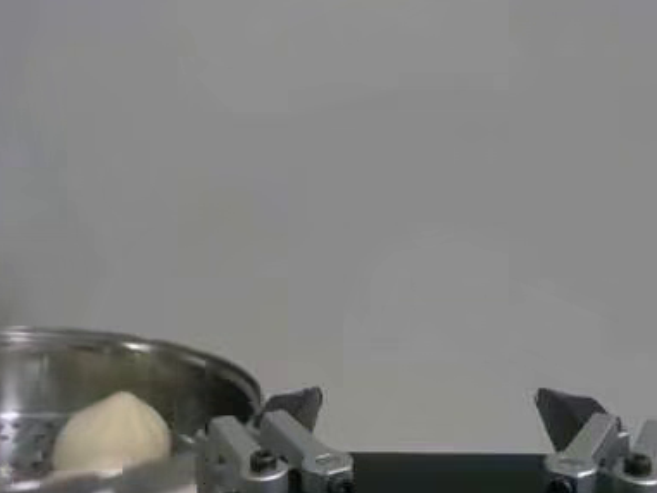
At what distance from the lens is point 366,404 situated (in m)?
0.61

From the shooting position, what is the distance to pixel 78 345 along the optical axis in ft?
1.66

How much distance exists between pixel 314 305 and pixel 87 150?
1.540 feet

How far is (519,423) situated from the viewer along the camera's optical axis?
1.682ft

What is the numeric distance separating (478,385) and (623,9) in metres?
0.38

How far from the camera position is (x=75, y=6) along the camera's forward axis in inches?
36.88

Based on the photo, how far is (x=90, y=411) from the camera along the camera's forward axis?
428 mm

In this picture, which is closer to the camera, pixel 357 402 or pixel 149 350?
pixel 149 350

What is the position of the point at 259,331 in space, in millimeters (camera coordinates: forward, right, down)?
(698, -81, 104)

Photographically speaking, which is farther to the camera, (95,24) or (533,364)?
(95,24)

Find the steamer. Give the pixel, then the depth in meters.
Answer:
[37, 361], 0.497 meters

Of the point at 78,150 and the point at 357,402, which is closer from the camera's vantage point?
the point at 357,402

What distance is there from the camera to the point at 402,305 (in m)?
0.59

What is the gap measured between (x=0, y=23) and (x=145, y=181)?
47.0 cm

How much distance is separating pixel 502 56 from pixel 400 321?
0.944 ft

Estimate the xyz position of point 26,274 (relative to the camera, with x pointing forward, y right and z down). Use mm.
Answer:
(965, -474, 47)

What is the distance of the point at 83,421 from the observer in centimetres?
41.8

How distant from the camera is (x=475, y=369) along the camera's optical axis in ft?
1.77
